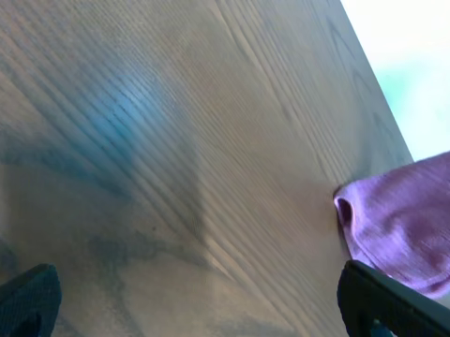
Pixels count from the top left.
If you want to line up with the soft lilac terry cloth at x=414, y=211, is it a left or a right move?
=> right
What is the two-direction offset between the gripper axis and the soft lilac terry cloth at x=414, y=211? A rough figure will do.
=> 0.25 metres right, 0.12 metres down
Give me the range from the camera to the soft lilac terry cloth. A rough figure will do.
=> 0.34 metres
